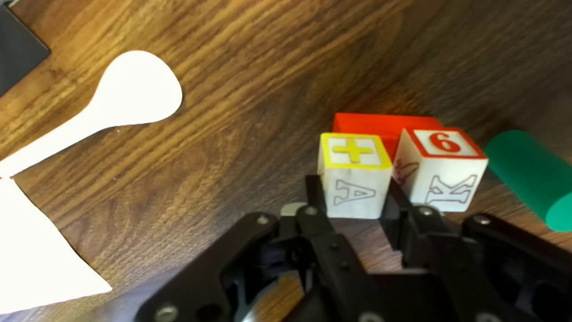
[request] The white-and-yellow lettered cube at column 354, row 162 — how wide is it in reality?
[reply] 3.1cm or so.
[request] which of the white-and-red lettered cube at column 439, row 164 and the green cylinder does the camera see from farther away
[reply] The green cylinder is further.
